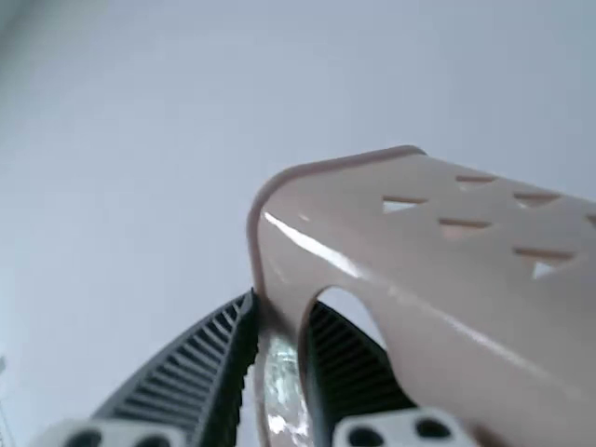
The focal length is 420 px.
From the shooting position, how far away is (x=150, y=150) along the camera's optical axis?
1.519 feet

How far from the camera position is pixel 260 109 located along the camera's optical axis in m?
0.405

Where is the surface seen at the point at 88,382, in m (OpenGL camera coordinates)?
(-0.212, -0.172, -0.451)

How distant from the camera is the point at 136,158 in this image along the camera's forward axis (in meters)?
0.471

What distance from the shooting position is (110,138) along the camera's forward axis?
49.3 cm

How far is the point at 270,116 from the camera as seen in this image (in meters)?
0.398

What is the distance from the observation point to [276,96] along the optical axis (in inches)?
15.71

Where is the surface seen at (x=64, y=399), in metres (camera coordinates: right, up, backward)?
(-0.243, -0.195, -0.462)

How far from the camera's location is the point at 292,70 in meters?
0.395

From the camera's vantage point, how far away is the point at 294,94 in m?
0.391

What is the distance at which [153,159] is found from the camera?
0.460 metres
